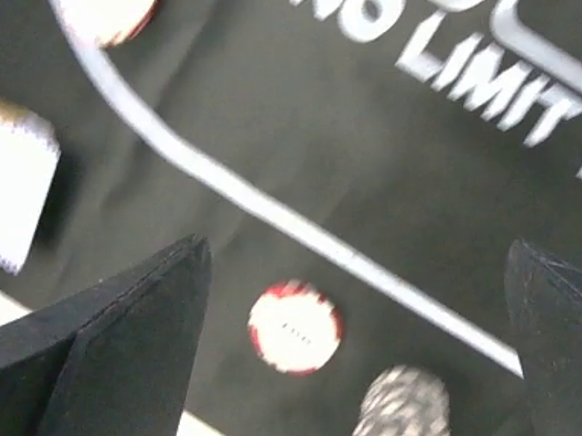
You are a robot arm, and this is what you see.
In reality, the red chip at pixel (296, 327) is 5 centimeters wide.
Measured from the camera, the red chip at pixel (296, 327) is 30 centimeters away.
